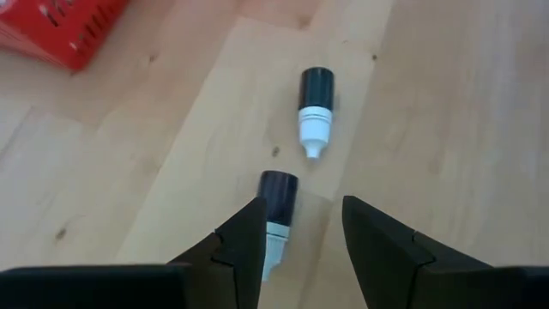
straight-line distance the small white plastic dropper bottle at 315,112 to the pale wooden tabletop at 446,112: 77 mm.
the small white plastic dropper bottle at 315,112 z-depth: 137 mm.
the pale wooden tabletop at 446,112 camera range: 153 mm.
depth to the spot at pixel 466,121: 151 mm.
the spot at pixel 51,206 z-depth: 144 mm.
